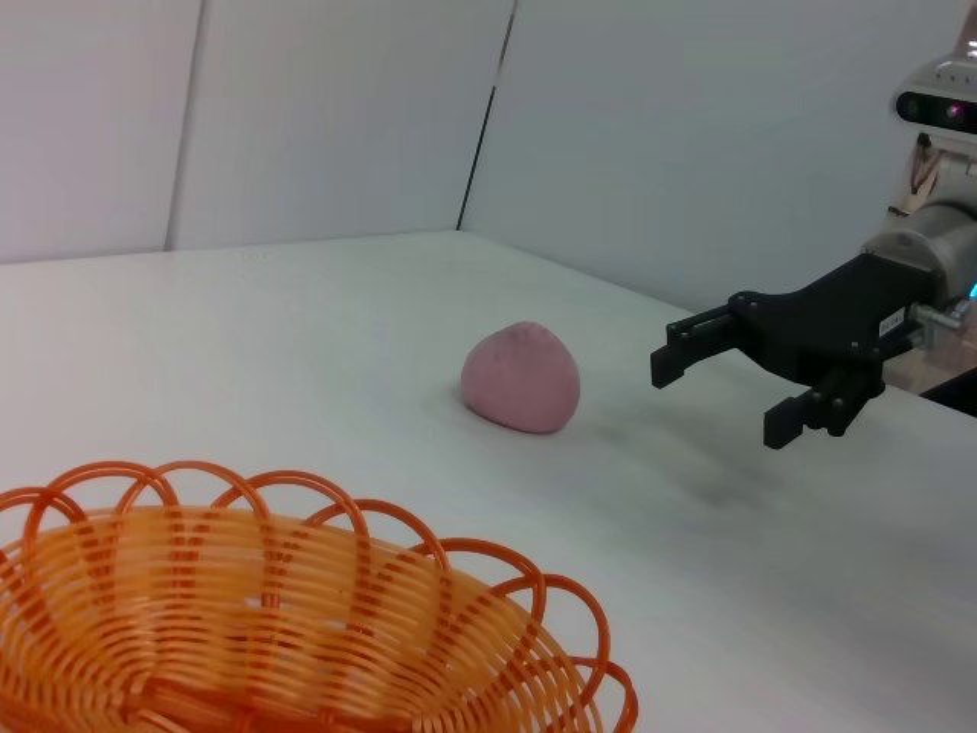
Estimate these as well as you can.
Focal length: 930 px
To grasp the peach at column 522, row 377, the gripper must open about 6.3 cm.
From where the picture was taken, the peach at column 522, row 377 is about 48.2 cm away.
